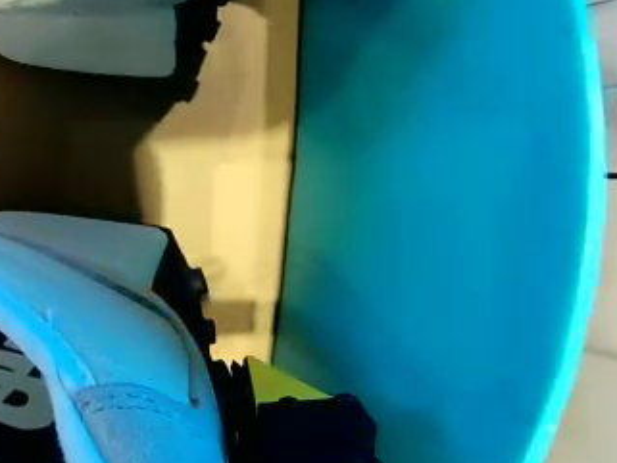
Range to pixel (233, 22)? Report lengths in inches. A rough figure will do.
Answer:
6 inches
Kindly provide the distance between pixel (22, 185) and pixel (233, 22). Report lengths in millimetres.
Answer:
117 millimetres
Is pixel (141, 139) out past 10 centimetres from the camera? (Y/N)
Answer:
Y
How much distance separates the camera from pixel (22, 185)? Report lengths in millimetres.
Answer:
130 millimetres
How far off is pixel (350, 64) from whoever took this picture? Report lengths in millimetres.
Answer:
144 millimetres
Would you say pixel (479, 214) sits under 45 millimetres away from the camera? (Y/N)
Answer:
N
